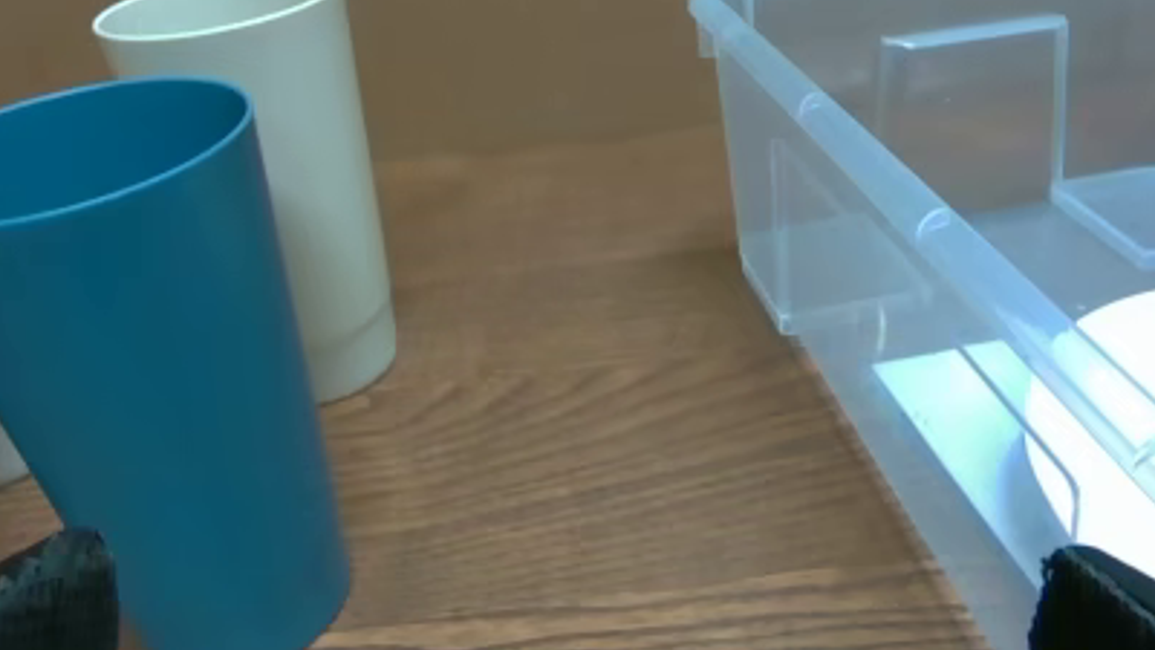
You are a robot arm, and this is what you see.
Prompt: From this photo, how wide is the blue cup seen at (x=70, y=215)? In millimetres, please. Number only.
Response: 76

